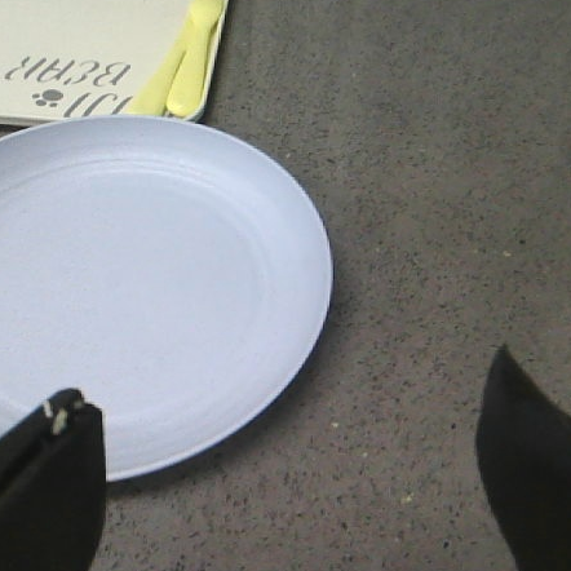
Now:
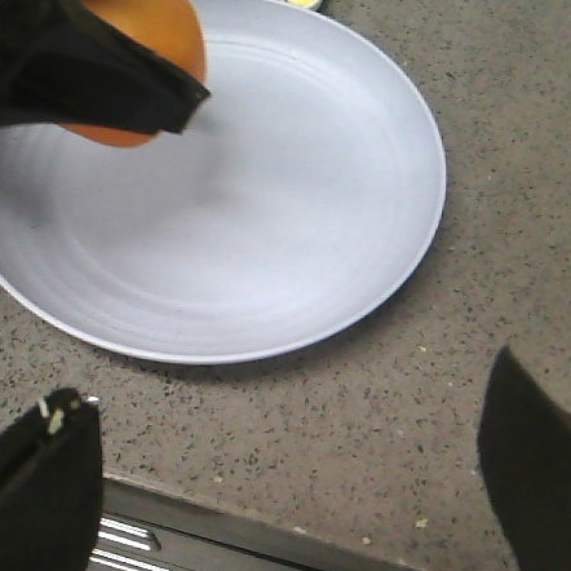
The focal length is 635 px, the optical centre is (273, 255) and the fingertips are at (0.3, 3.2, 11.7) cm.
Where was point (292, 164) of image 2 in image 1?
[190, 267]
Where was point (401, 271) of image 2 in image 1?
[303, 351]
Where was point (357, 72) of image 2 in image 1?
[240, 172]
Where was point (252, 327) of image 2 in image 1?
[167, 432]
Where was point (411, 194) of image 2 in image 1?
[303, 278]
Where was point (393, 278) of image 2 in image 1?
[296, 359]
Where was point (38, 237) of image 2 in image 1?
out of view
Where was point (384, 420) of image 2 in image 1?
[305, 503]
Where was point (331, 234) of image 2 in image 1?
[235, 326]
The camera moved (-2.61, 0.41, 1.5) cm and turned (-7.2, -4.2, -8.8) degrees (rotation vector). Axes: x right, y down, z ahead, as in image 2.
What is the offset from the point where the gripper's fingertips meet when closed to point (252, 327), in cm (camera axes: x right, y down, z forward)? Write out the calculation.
Same point in image 1: (167, 432)
Lens distortion: small
Corrected for the turn = (167, 432) rotated by (7.2, 4.2, 8.8) degrees = (197, 333)
Parallax in x = 197 − 252 = -55 px
Pixels from centre = 197 − 273 = -76 px
Depth = (focal length × move right − pixels from centre × move ahead) ÷ parallax = (635 × (-2.61) − (-76) × 1.5) ÷ (-55) = (-1657.35 − (-114)) ÷ (-55) = -1543.35 ÷ (-55) = 28.1 cm
Right of the camera = (x − centre x) × depth ÷ focal length = (252 − 273) × 28.1 ÷ 635 = -0.9 cm
Down from the camera = (y − centre y) × depth ÷ focal length = (327 − 255) × 28.1 ÷ 635 = 3.2 cm
From the fingertips = (right, down, depth) − fingertips = (-0.9, 3.2, 28.1) − (0.3, 3.2, 11.7) = (-1.2, 0.0, 16.4) cm
Between the fingers? no
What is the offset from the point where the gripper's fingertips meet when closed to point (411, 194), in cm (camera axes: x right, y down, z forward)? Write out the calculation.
Same point in image 1: (303, 278)
Lens distortion: small
Corrected for the turn = (303, 278) rotated by (7.2, 4.2, 8.8) degrees = (352, 206)
Parallax in x = 352 − 411 = -59 px
Pixels from centre = 352 − 273 = 79 px
Depth = (focal length × move right − pixels from centre × move ahead) ÷ parallax = (635 × (-2.61) − 79 × 1.5) ÷ (-59) = (-1657.35 − 118.5) ÷ (-59) = -1775.85 ÷ (-59) = 30.1 cm
Right of the camera = (x − centre x) × depth ÷ focal length = (411 − 273) × 30.1 ÷ 635 = 6.5 cm
Down from the camera = (y − centre y) × depth ÷ focal length = (194 − 255) × 30.1 ÷ 635 = -2.9 cm
From the fingertips = (right, down, depth) − fingertips = (6.5, -2.9, 30.1) − (0.3, 3.2, 11.7) = (6.2, -6.1, 18.4) cm
Between the fingers? no
